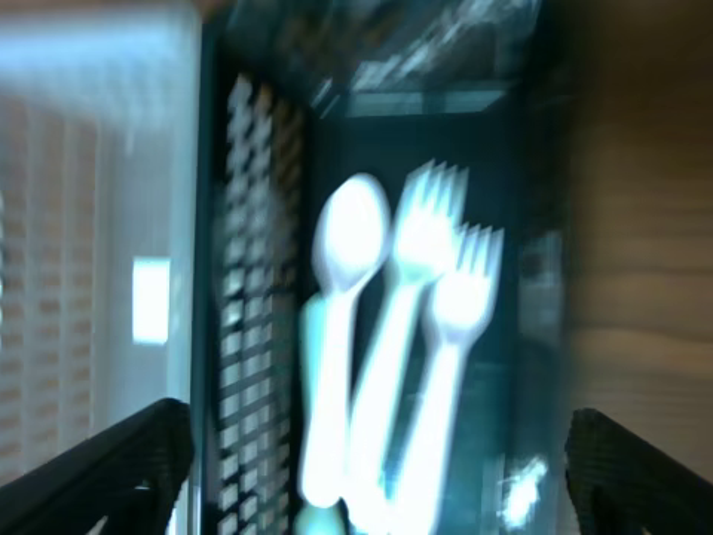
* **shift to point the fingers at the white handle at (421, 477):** 2.1 cm right, 11.5 cm down
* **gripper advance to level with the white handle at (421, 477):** 9.4 cm
